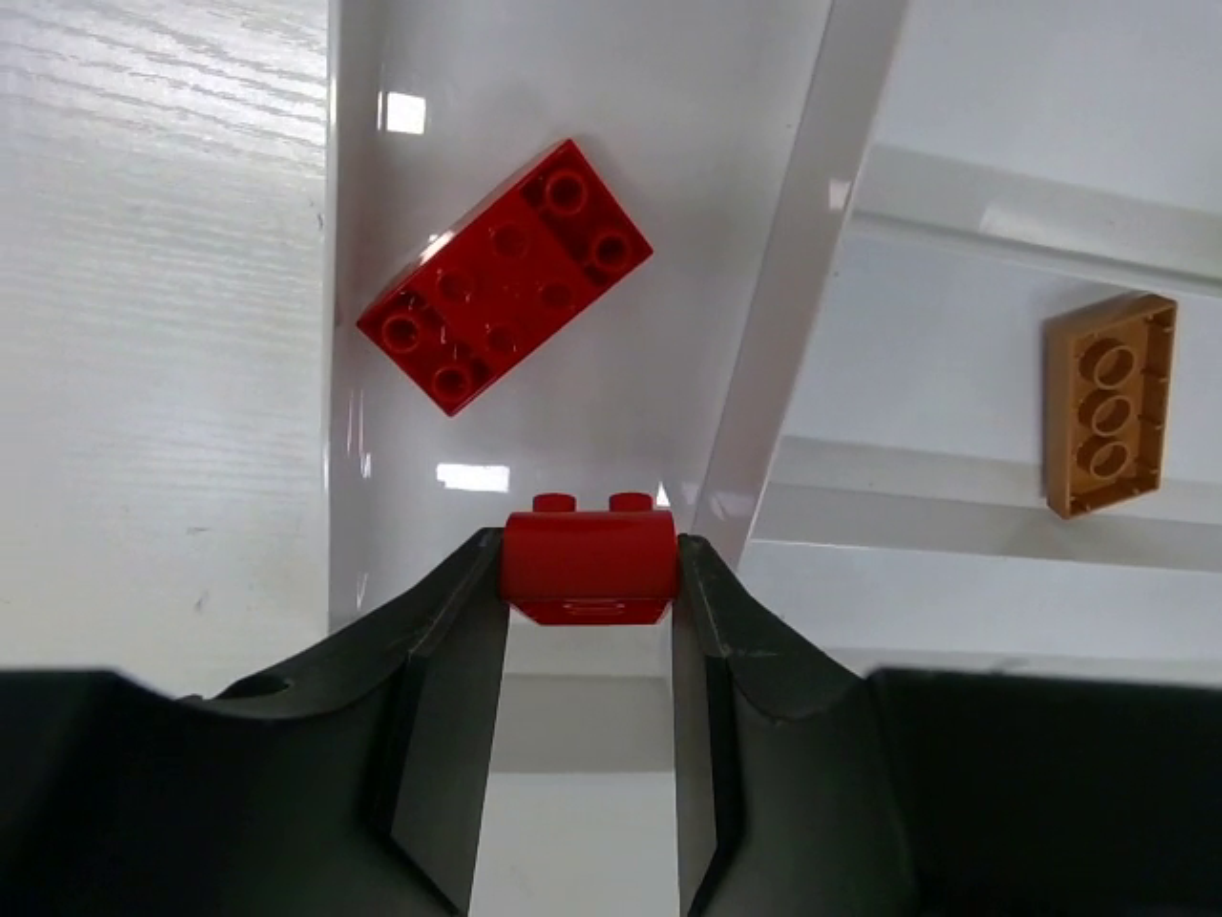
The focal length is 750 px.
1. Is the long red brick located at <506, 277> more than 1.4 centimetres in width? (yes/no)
Yes
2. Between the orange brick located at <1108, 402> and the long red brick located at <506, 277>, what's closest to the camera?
The long red brick is in front.
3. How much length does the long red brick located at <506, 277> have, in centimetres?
I'd guess 6.3 centimetres.
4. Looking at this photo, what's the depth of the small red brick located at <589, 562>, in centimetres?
It's about 13.2 centimetres away.
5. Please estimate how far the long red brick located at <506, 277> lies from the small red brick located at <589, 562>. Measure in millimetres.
Roughly 73 millimetres.
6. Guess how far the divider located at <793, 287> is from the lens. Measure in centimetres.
Maybe 19.7 centimetres.
